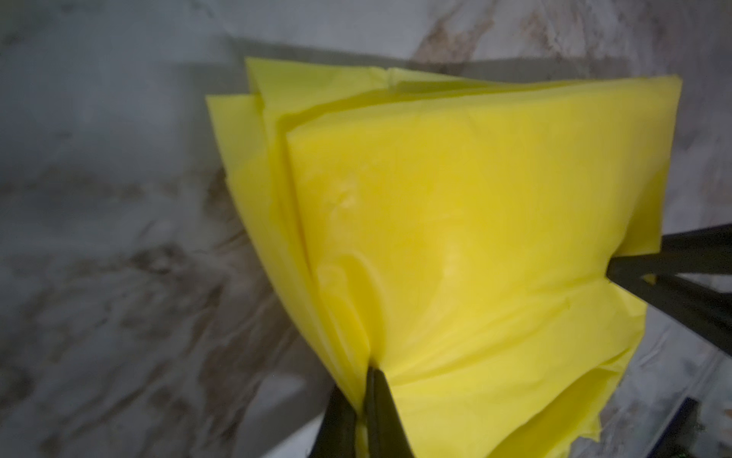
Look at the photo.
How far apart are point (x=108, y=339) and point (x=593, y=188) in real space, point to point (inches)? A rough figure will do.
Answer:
Around 8 inches, point to point.
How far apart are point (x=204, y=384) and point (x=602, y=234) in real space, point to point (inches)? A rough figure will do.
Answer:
Around 8 inches, point to point.
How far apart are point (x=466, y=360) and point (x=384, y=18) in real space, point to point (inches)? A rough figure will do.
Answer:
Around 5 inches, point to point.
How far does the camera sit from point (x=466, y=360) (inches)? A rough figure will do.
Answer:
I'd estimate 4 inches.
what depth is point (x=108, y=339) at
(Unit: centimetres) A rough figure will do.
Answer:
Roughly 6 centimetres.
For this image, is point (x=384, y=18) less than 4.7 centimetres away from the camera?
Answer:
no
